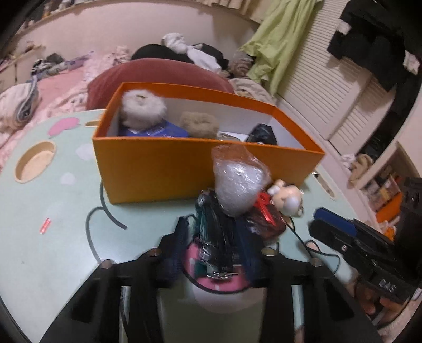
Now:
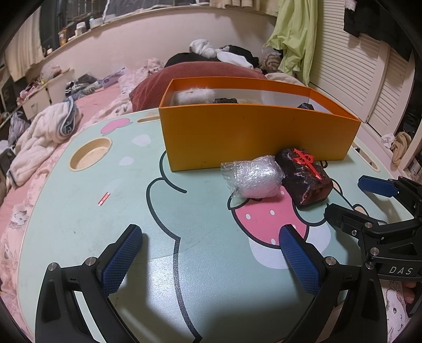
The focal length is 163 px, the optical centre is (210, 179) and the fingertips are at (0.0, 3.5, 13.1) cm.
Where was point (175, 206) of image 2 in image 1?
[115, 244]
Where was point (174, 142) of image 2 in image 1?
[110, 175]
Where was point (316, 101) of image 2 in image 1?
[278, 120]
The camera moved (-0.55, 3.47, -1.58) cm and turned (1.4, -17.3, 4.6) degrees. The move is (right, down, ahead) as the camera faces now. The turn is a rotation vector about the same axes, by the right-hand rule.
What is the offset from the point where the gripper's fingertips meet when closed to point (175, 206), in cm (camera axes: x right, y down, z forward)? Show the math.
In image 1: (115, 244)
Lens distortion: too large to triangulate
Depth by eye: about 13.3 cm
Right of the camera: about -3.0 cm
Down from the camera: about 2.3 cm
From the fingertips = (right, down, depth) - fingertips = (-3.0, 2.3, 13.3) - (0.0, 3.5, 13.1) = (-3.0, -1.2, 0.2) cm
Between the fingers? maybe
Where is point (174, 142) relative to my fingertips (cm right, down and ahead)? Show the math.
In image 1: (110, 175)
Lens distortion: significant, but it mostly cancels in the depth
With the camera's turn undone = (110, 175) rotated by (-1.4, 17.3, -4.6) degrees = (169, 184)
Disparity in y = 184 - 142 = 42 px
Pixels from centre = 184 - 179 = 5 px
Depth = (focal length * move down - pixels from centre * move ahead) / disparity = (163 * 3.47 - 5 * (-1.58)) / 42 = (565.61 - (-7.9)) / 42 = 573.51 / 42 = 13.7 cm
Right of the camera: about -3.2 cm
Down from the camera: about -3.2 cm
From the fingertips = (right, down, depth) - fingertips = (-3.2, -3.2, 13.7) - (0.0, 3.5, 13.1) = (-3.2, -6.7, 0.6) cm
Between the fingers? no
